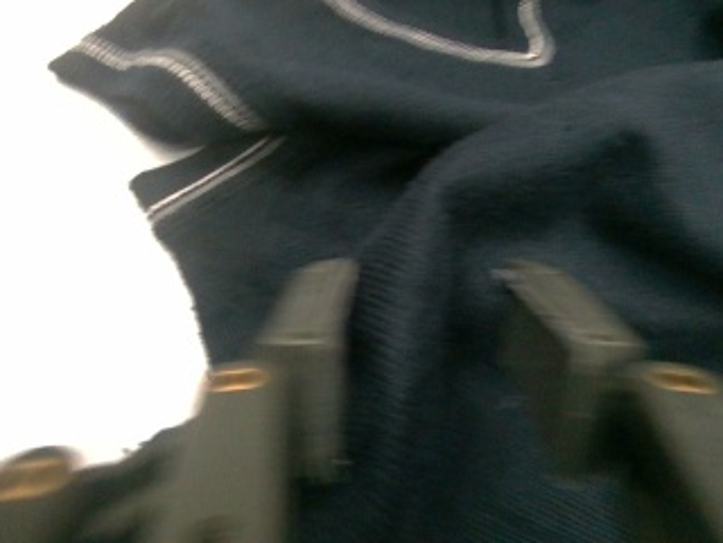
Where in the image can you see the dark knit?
(631, 170)

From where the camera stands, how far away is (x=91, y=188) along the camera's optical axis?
0.596 ft

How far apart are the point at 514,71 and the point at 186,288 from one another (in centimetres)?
18.1

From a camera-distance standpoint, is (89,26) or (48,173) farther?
(89,26)

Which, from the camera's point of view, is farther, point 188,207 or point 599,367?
point 188,207

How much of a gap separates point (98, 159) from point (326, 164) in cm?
8.9

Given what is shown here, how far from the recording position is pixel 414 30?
0.240 meters

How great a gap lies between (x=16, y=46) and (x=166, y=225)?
0.128 metres

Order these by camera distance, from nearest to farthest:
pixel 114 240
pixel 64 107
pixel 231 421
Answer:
1. pixel 231 421
2. pixel 114 240
3. pixel 64 107

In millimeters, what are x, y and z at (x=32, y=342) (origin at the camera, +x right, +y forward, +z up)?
(-99, 150, -21)

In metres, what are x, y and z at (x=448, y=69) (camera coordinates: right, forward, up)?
(0.041, 0.227, 0.094)

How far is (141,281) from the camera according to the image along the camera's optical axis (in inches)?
6.47

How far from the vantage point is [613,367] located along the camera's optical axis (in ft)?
0.235

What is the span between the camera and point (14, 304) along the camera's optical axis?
156 millimetres

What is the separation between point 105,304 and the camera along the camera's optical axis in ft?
0.521

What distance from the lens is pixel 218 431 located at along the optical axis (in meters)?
0.062

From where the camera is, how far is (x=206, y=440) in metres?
0.061

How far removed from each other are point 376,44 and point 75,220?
14.7 centimetres
